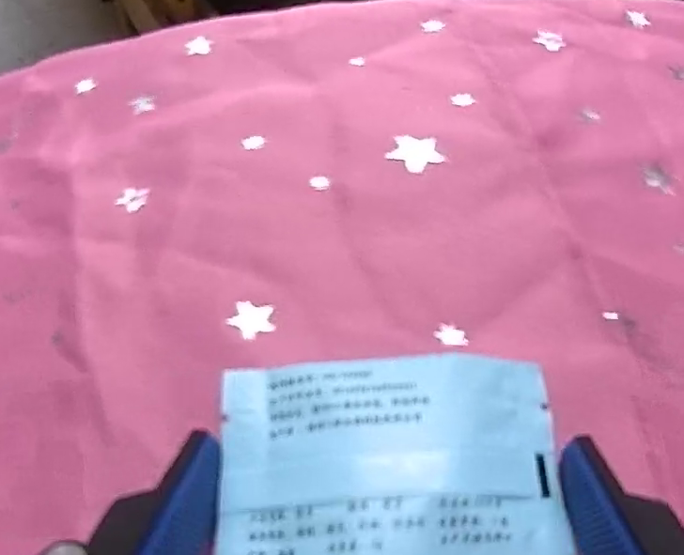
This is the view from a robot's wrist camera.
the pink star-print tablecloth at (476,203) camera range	15.8 centimeters
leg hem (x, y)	leg hem not found
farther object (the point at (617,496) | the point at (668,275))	the point at (668,275)
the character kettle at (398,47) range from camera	character kettle not visible
